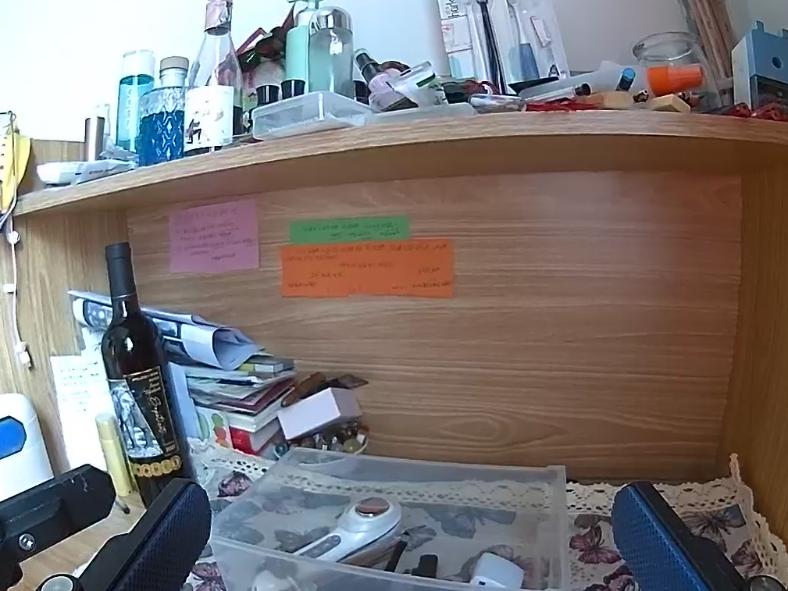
<question>If this photo were rotated a full 360 degrees, would the orange note end up to the right or left of the wine bottle at (133, 354)?</question>
<answer>right</answer>
<question>With a barrier placed midway between the orange note and the wine bottle at (133, 354), which side of it in the image, left or right, would the arm reach to grab the wine bottle at (133, 354)?</question>
<answer>left</answer>
